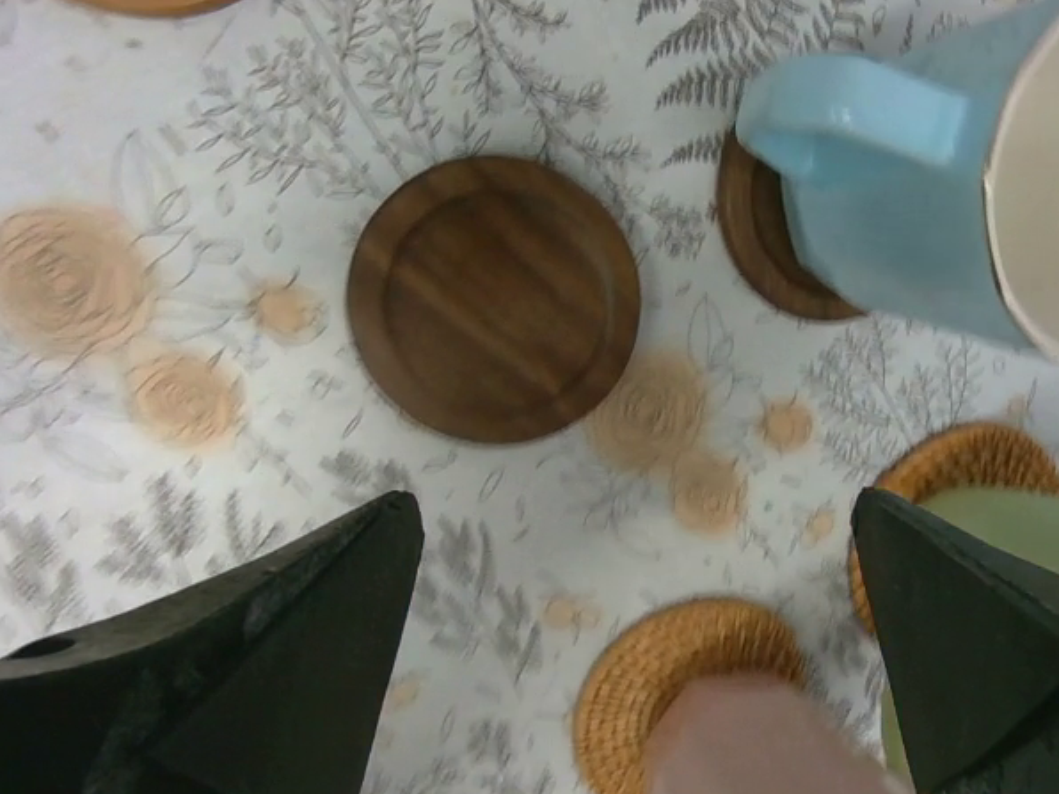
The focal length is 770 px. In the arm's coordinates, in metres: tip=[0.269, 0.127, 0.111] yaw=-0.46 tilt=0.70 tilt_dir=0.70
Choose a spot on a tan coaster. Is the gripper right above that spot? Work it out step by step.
Tan coaster: pixel (708, 636)
Spot straight below the gripper: (536, 396)
Error right in the picture ≈ 0.062 m
Error up in the picture ≈ -0.098 m
Picture right, in the arm's axes = (cos(yaw), sin(yaw)) = (cos(-0.46), sin(-0.46)) = (0.896, -0.444)
Picture up, in the arm's axes = (-sin(yaw), cos(yaw)) = (0.444, 0.896)
Move = error right * picture right + error up * picture up = 0.062 * (0.896, -0.444) + (-0.098) * (0.444, 0.896) = (0.012, -0.115) m
Target = tip + move = (0.269, 0.127) + (0.012, -0.115) = (0.281, 0.012) m
Distance to move = sqrt(0.012^2 + (-0.115)^2) = 0.116 m
Lined up (within 0.02 m)? 0.116 >= 0.02, so no
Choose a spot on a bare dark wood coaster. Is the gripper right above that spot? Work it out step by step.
Bare dark wood coaster: pixel (493, 299)
Spot straight below the gripper: (536, 396)
Error right in the picture ≈ -0.012 m
Error up in the picture ≈ 0.032 m
Picture right, in the arm's axes = (cos(yaw), sin(yaw)) = (cos(-0.46), sin(-0.46)) = (0.896, -0.444)
Picture up, in the arm's axes = (-sin(yaw), cos(yaw)) = (0.444, 0.896)
Move = error right * picture right + error up * picture up = -0.012 * (0.896, -0.444) + 0.032 * (0.444, 0.896) = (0.003, 0.034) m
Target = tip + move = (0.269, 0.127) + (0.003, 0.034) = (0.272, 0.161) m
Distance to move = sqrt(0.003^2 + 0.034^2) = 0.034 m
Lined up (within 0.02 m)? 0.034 >= 0.02, so no
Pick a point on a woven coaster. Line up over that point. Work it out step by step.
Woven coaster: pixel (979, 453)
Spot straight below the gripper: (536, 396)
Error right in the picture ≈ 0.180 m
Error up in the picture ≈ -0.038 m
Picture right, in the arm's axes = (cos(yaw), sin(yaw)) = (cos(-0.46), sin(-0.46)) = (0.896, -0.444)
Picture up, in the arm's axes = (-sin(yaw), cos(yaw)) = (0.444, 0.896)
Move = error right * picture right + error up * picture up = 0.180 * (0.896, -0.444) + (-0.038) * (0.444, 0.896) = (0.144, -0.114) m
Target = tip + move = (0.269, 0.127) + (0.144, -0.114) = (0.413, 0.013) m
Distance to move = sqrt(0.144^2 + (-0.114)^2) = 0.184 m
Lined up before the move (within 0.02 m)? 0.184 >= 0.02, so no
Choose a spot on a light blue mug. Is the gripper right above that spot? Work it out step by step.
Light blue mug: pixel (1033, 173)
Spot straight below the gripper: (536, 396)
Error right in the picture ≈ 0.129 m
Error up in the picture ≈ 0.066 m
Picture right, in the arm's axes = (cos(yaw), sin(yaw)) = (cos(-0.46), sin(-0.46)) = (0.896, -0.444)
Picture up, in the arm's axes = (-sin(yaw), cos(yaw)) = (0.444, 0.896)
Move = error right * picture right + error up * picture up = 0.129 * (0.896, -0.444) + 0.066 * (0.444, 0.896) = (0.145, 0.002) m
Target = tip + move = (0.269, 0.127) + (0.145, 0.002) = (0.414, 0.129) m
Distance to move = sqrt(0.145^2 + 0.002^2) = 0.145 m
Lined up (within 0.02 m)? 0.145 >= 0.02, so no
